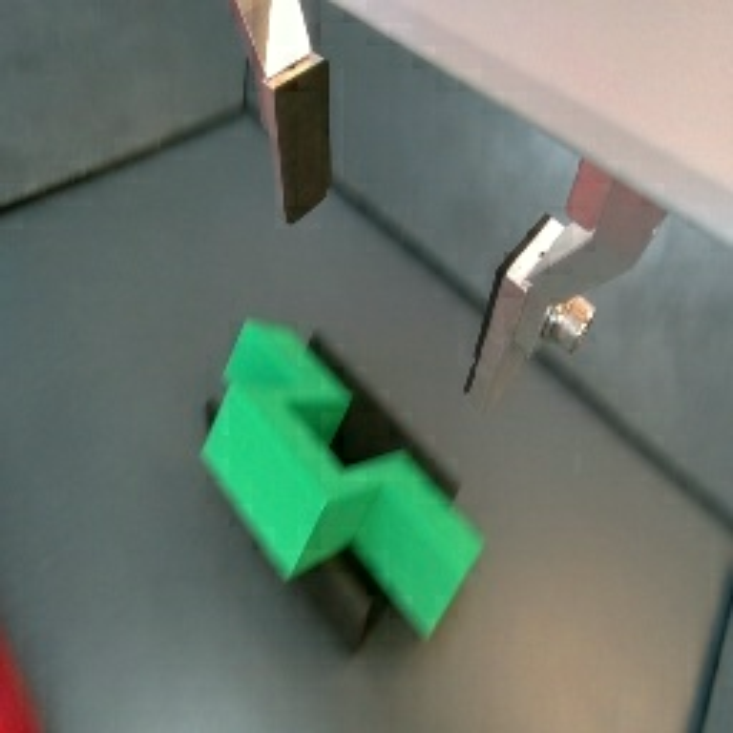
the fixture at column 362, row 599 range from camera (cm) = 20
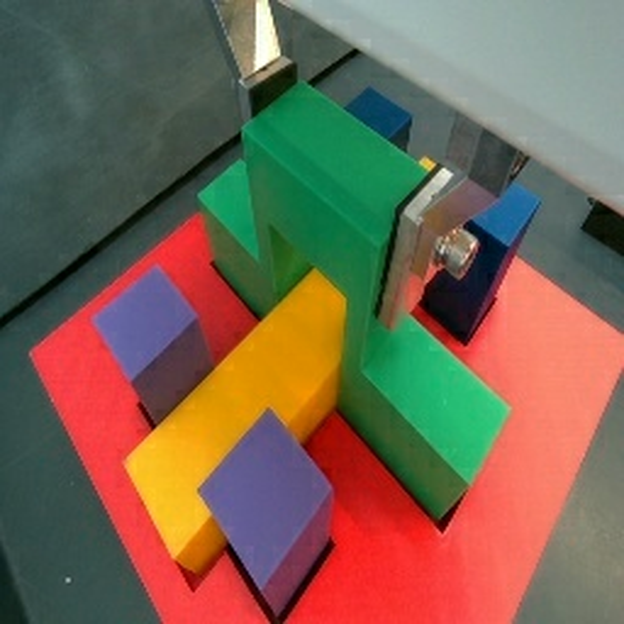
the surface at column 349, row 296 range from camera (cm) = 13
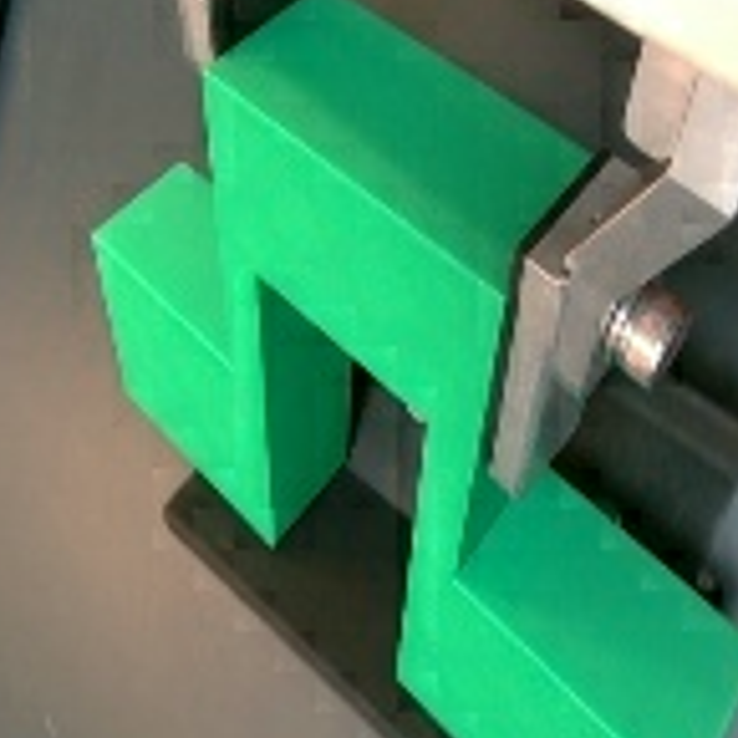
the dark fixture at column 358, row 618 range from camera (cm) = 20
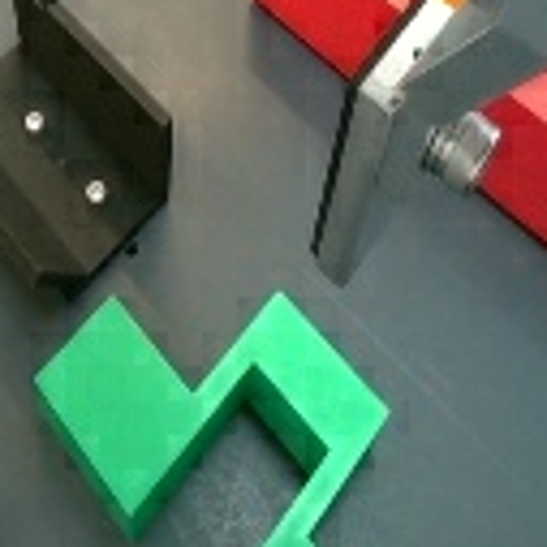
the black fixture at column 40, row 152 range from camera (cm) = 34
